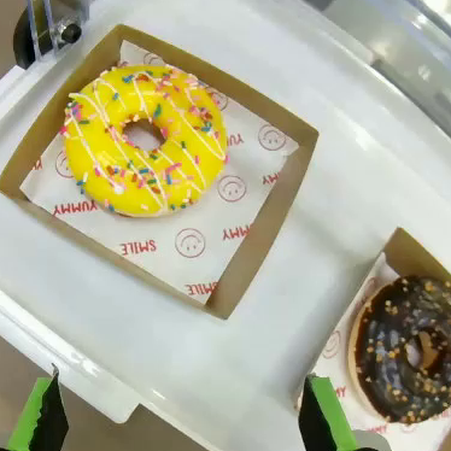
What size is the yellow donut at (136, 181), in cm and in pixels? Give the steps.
Real size ≈ 8.7 cm
Opposite edges: (69, 161), (221, 116)
Size in pixels = sqrt((221 - 69)^2 + (161 - 116)^2) = 159 px
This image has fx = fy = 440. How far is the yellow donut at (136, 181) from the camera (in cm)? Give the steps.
Distance from the camera = focal length * real size / size in pixels = 440 * 8.7 / 159 = 24.1 cm
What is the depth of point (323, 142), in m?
0.277
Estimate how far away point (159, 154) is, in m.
0.225
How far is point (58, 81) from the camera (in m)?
0.249
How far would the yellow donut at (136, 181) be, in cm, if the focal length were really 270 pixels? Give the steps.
Distance from the camera = focal length * real size / size in pixels = 270 * 8.7 / 159 = 14.8 cm
